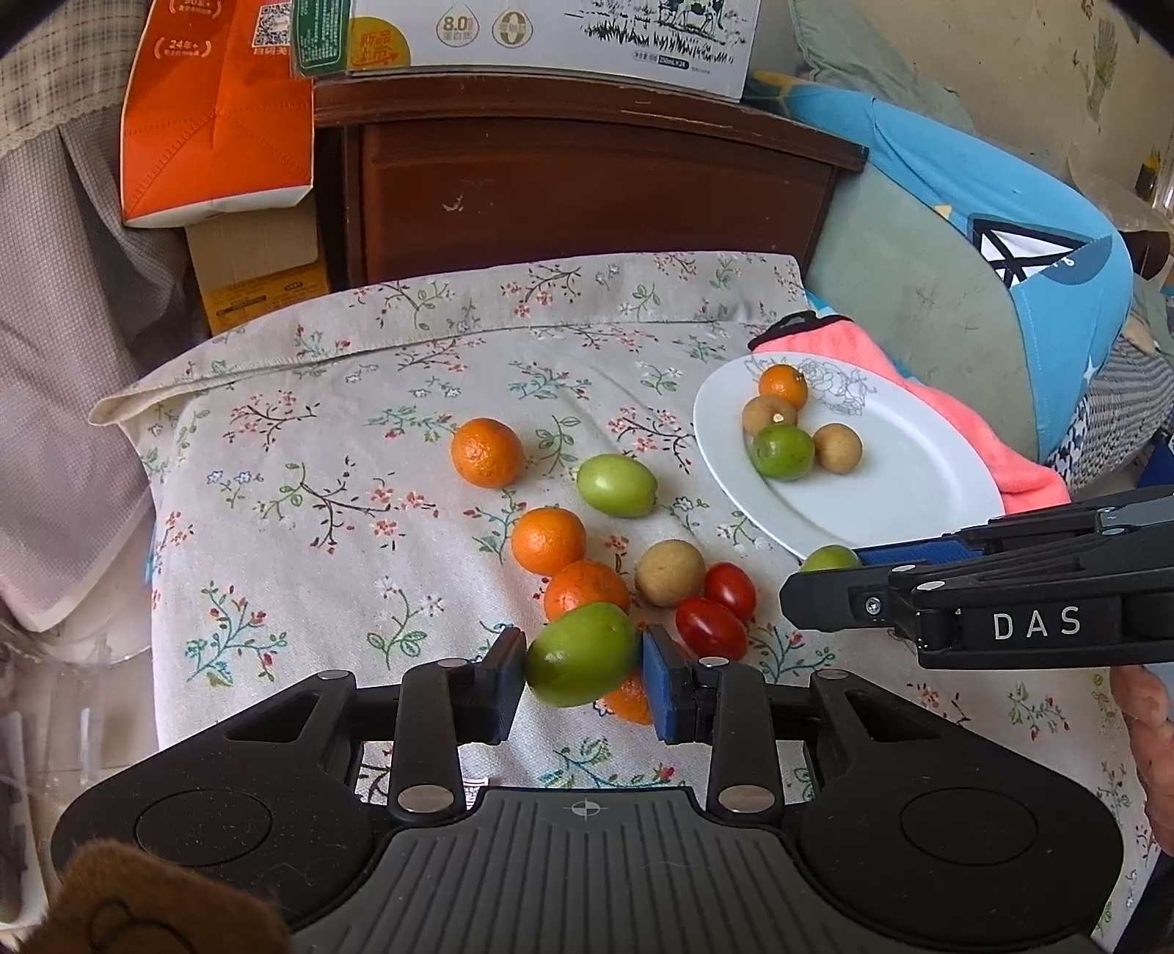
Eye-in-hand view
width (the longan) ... 0.028 meters
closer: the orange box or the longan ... the longan
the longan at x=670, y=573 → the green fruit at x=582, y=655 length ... 0.080 meters
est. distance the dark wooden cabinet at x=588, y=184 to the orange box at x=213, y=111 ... 0.314 meters
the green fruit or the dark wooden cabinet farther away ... the dark wooden cabinet
